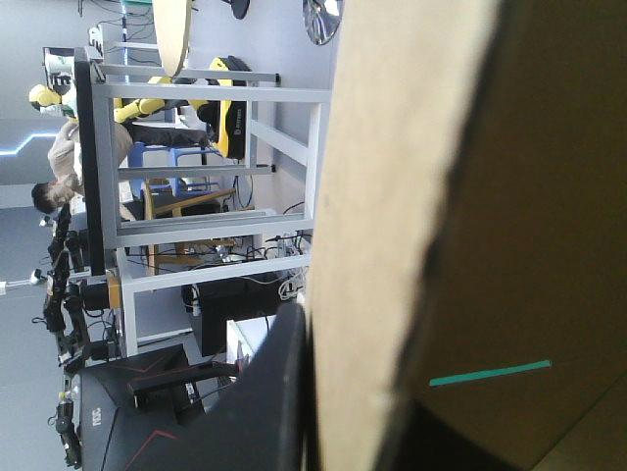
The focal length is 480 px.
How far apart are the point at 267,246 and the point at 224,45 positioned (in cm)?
197.6

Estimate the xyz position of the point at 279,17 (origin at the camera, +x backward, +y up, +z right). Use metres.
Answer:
(-2.887, 1.150, -0.177)

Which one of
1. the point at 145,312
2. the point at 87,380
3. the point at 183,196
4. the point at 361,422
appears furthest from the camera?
the point at 183,196

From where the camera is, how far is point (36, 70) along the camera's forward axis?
15.213 ft

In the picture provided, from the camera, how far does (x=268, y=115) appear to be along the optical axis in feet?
10.344

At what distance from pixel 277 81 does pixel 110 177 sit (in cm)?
152.0

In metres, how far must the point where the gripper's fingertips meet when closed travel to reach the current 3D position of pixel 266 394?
0.044

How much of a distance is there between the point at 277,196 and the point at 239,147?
0.538m

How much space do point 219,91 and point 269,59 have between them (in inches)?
52.58

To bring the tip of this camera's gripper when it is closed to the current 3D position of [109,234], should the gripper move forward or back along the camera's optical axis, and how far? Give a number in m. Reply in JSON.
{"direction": "forward", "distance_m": 1.686}

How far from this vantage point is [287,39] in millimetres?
2819

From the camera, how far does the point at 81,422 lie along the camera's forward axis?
1683mm

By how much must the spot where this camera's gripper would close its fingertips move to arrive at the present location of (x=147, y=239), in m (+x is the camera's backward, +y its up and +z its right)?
(-1.769, -0.080, -0.631)

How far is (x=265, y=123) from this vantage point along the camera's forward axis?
3207 mm

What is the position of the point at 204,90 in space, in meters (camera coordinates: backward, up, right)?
(-1.821, 0.451, -0.395)

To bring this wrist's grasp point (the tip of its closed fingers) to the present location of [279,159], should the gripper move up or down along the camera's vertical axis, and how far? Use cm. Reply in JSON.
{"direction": "up", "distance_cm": 36.2}

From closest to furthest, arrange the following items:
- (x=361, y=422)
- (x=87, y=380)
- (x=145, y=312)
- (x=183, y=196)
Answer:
(x=361, y=422) → (x=87, y=380) → (x=145, y=312) → (x=183, y=196)

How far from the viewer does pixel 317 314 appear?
3.96 inches

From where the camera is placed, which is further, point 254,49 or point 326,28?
point 254,49

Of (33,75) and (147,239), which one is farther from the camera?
(33,75)

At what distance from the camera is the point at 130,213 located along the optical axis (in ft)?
11.658

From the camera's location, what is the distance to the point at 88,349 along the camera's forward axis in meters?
2.060

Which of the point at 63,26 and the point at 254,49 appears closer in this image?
the point at 254,49

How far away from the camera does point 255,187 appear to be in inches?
141.23

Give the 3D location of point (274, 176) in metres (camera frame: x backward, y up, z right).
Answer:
(-3.213, 0.233, -0.231)

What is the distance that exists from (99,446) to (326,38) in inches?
77.19

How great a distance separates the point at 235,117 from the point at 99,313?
1658mm
